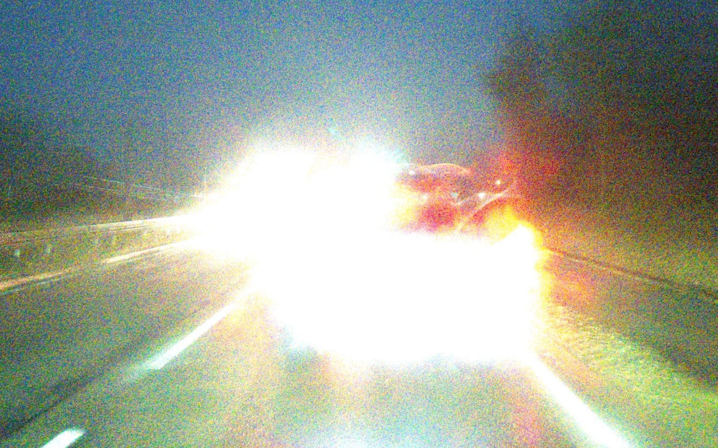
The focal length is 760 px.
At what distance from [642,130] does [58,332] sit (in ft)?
66.6

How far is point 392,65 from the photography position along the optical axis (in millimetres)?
5797

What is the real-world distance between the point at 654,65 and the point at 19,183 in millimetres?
28937

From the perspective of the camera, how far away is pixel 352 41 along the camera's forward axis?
5861mm

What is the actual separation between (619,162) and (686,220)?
6.95 meters

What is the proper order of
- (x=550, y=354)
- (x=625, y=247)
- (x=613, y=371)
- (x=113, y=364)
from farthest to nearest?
1. (x=625, y=247)
2. (x=550, y=354)
3. (x=113, y=364)
4. (x=613, y=371)

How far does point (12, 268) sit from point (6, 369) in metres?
7.24

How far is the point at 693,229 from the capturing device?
18.8m

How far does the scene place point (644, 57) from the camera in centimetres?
2752

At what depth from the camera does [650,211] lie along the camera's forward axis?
22.9 meters

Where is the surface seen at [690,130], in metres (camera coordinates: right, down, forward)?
(9.11, -2.47, 20.42)

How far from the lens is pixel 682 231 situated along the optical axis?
62.7 feet

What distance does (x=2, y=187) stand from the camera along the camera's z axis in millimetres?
33411

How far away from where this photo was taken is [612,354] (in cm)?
710

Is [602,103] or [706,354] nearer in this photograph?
[706,354]

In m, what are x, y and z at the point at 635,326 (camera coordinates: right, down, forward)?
(3.11, 1.10, 8.45)

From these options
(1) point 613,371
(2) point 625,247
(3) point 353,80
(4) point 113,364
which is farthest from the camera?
(2) point 625,247

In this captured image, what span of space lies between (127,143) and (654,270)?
953 inches

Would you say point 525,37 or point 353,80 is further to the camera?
point 525,37

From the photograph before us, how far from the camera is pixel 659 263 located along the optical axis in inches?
694

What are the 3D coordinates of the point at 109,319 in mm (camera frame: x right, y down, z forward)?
(-3028, 1108, 9387)

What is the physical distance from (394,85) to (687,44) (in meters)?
18.9
